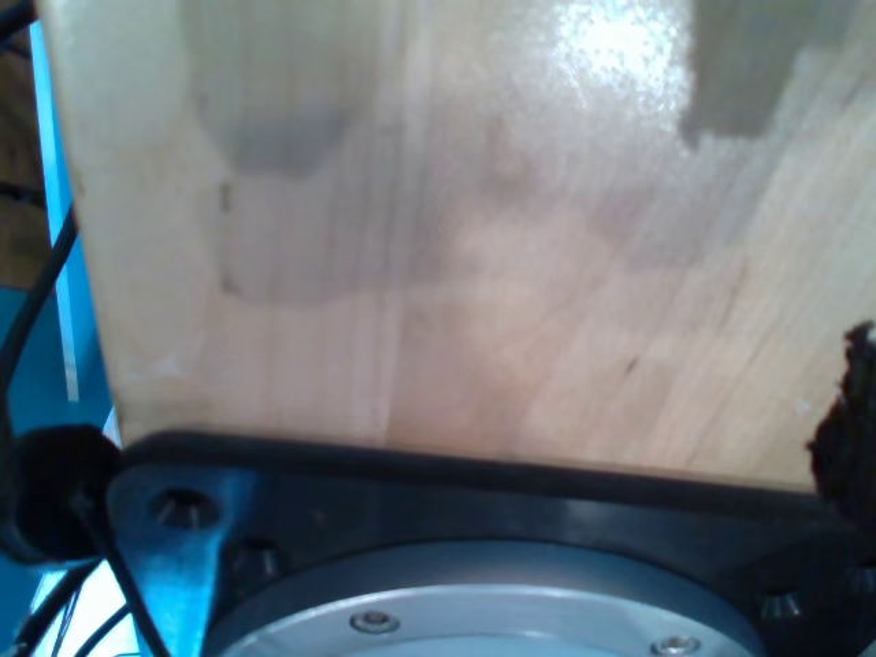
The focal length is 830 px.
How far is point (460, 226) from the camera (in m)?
0.107
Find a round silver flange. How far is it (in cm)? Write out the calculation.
Location: (507, 598)
Edges: (251, 599), (722, 599)
Size in pixels = 722 − 251 = 471 px
True size ≈ 8.3 cm
Distance from the camera = focal length × true size / size in pixels = 830 × 8.3 / 471 = 14.6 cm
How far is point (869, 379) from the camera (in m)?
0.128
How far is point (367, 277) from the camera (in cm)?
11.3
